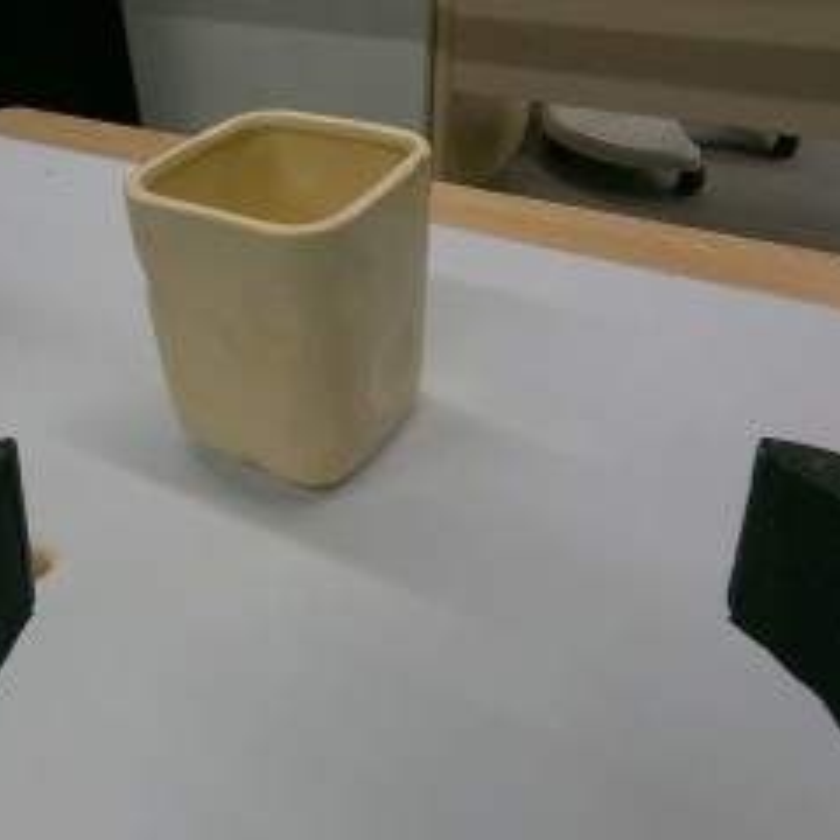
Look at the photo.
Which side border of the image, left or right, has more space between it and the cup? right
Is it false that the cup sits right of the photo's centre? yes
